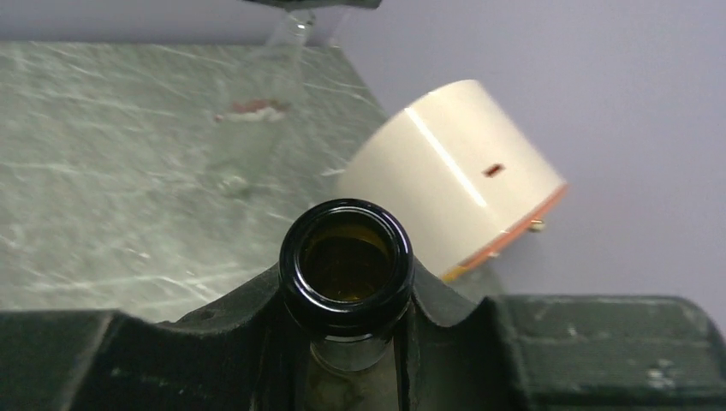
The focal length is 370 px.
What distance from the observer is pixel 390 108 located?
751mm

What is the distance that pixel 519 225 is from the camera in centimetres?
36.4

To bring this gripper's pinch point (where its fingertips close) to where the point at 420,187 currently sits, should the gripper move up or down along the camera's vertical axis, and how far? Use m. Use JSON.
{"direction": "up", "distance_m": 0.035}

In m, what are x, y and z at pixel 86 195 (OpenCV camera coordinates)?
(-0.305, -0.009, 0.395)

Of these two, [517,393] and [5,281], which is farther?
[5,281]

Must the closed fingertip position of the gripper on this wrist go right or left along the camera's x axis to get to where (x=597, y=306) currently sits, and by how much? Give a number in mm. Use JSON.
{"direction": "right", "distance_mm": 27}

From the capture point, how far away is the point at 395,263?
0.310 ft

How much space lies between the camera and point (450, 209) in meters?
0.376

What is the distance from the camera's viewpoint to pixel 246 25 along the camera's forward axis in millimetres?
641

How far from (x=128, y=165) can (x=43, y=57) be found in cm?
17.6

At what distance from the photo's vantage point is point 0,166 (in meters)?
0.370

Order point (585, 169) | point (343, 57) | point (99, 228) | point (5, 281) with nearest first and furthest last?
point (5, 281), point (99, 228), point (585, 169), point (343, 57)

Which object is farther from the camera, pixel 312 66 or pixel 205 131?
pixel 312 66

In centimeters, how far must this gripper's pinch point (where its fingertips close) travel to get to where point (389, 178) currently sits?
25.9

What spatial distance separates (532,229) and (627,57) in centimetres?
26.5

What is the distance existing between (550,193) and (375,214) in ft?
1.140

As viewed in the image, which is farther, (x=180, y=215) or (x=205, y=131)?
(x=205, y=131)

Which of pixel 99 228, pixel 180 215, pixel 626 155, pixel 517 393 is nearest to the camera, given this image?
pixel 517 393

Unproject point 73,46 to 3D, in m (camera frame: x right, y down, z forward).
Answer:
(-0.384, -0.203, 0.476)

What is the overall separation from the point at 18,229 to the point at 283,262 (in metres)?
0.406

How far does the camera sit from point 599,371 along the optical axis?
1.20 inches

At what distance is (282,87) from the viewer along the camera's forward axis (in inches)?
13.89

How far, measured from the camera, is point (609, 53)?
1.602ft

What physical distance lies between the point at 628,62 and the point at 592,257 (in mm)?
277

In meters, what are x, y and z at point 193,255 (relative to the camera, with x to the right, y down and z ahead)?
(-0.201, 0.059, 0.421)

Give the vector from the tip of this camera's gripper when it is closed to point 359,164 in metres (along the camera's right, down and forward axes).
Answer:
(-0.006, -0.063, 0.273)

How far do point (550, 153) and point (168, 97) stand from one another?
0.565 m
